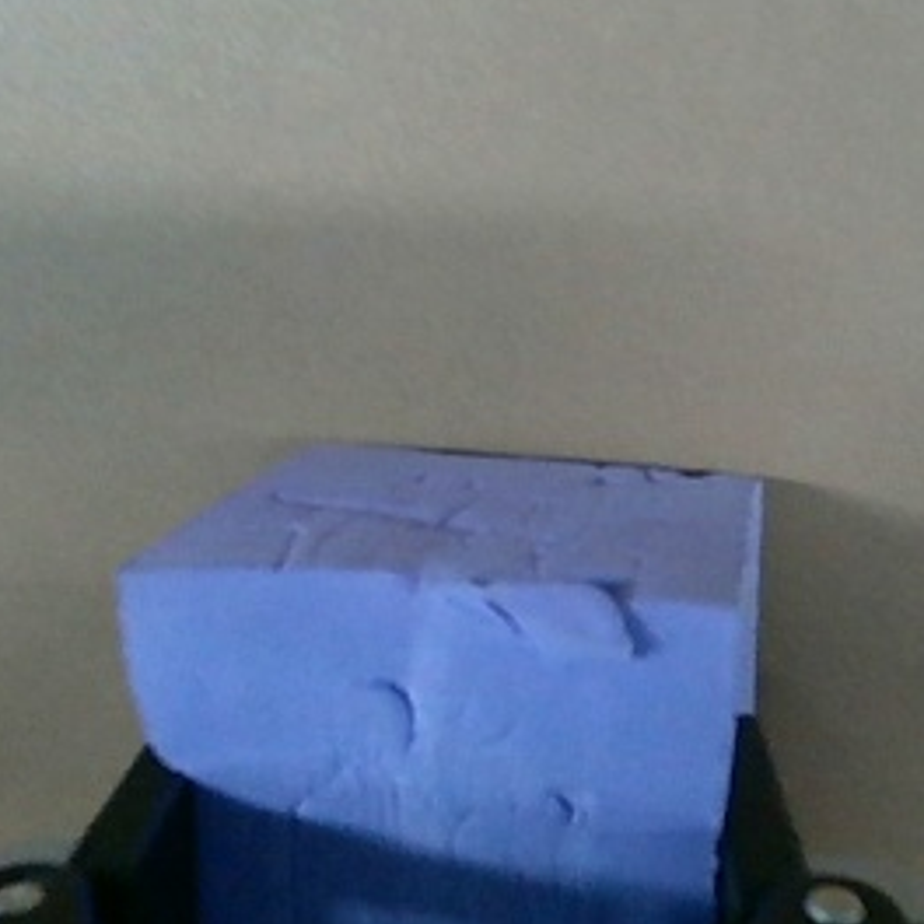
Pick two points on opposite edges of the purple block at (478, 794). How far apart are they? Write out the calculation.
True size: about 5.2 cm
Endpoints: (199, 782), (724, 806)
Size in the image = sqrt((724 - 199)^2 + (806 - 782)^2) = 526 px
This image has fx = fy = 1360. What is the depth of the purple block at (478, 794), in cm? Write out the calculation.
Depth = focal length * true size / size in the image = 1360 * 5.2 / 526 = 13.4 cm
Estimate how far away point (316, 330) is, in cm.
19.7
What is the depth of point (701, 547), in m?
0.144
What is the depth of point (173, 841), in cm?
13.5
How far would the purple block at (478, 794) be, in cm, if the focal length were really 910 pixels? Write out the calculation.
Depth = focal length * true size / size in the image = 910 * 5.2 / 526 = 9.0 cm
